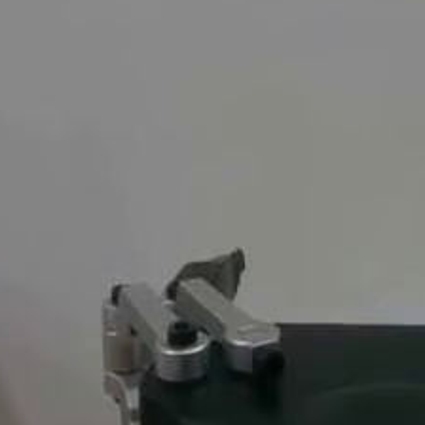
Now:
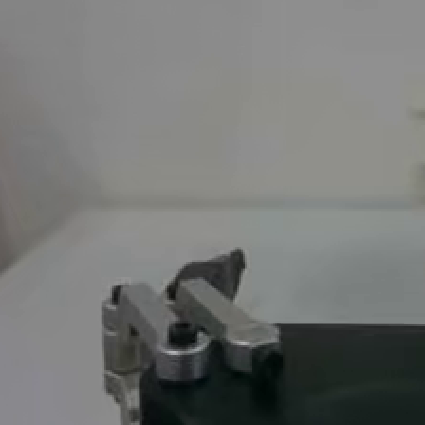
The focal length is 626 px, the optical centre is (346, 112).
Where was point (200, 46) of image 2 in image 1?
[250, 228]
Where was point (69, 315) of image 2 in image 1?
out of view
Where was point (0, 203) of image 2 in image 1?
out of view
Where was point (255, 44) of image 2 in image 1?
[314, 206]
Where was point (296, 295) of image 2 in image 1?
out of view
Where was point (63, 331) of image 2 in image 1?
out of view
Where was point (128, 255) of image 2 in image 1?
out of view
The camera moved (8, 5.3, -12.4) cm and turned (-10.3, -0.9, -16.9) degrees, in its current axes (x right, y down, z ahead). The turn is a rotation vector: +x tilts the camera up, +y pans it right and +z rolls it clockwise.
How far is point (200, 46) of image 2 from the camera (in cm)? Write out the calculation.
In image 1: (250, 228)
Lens distortion: small
Without the rotation = (250, 228) rotated by (10.3, 0.9, 16.9) degrees = (248, 85)
Shift in x = 248 - 200 = 48 px
Pixels from centre = 248 - 346 = -98 px
Depth = (focal length * move right - pixels from centre * move ahead) / shift = (626 * 8 - (-98) * (-12.4)) / 48 = (5008 - 1215.2) / 48 = 3792.8 / 48 = 79.0 cm
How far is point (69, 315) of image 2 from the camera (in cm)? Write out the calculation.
In image 1: out of view, so can't triangulate
Depth ~ 54.8 cm
